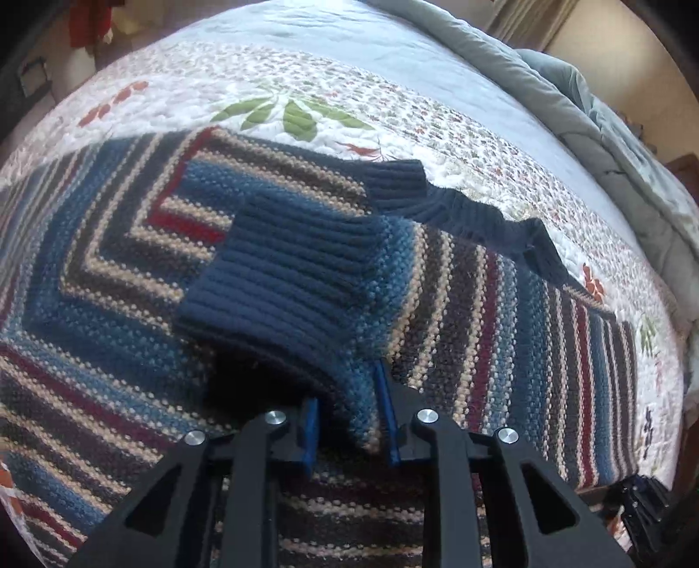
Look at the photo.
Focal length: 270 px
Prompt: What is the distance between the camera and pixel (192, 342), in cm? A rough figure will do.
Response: around 10cm

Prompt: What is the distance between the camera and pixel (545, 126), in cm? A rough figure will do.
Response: around 42cm

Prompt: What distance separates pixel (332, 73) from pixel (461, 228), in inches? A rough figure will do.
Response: around 10in

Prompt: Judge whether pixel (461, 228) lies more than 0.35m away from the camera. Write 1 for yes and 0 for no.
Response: 0

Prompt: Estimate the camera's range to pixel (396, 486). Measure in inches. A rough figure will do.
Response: around 4in

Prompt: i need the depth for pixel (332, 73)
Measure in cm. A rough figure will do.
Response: around 24cm

